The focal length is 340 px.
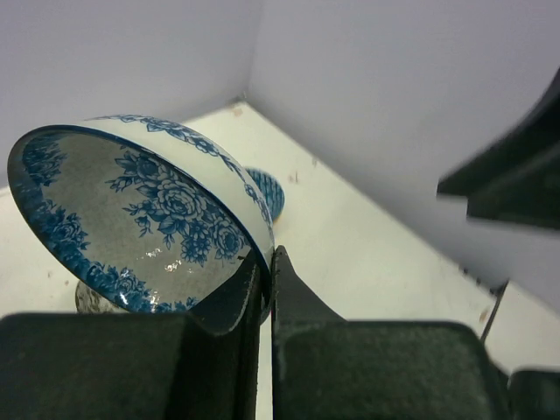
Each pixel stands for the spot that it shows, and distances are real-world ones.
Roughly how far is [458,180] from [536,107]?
0.214ft

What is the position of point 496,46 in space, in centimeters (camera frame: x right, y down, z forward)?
(31.6, -24.8, 50.4)

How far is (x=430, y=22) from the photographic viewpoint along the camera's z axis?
21.34 inches

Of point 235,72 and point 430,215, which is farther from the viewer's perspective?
point 235,72

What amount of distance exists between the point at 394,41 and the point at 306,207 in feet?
1.088

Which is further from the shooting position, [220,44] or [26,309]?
[220,44]

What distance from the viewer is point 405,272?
611mm

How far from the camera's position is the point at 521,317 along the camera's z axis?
60.3 centimetres

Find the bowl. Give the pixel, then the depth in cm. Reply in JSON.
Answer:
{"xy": [150, 206], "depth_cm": 17.7}

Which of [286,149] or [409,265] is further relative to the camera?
[286,149]

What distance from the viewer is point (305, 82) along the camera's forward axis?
0.747m

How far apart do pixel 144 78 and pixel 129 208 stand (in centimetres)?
53.7

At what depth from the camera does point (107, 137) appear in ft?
0.328

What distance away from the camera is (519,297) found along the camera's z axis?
63.1cm

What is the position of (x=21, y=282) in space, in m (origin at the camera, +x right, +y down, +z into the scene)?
(-0.348, 0.092, 0.444)

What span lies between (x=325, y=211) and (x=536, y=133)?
0.460 meters

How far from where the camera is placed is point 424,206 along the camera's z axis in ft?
2.325

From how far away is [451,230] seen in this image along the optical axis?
27.43 inches
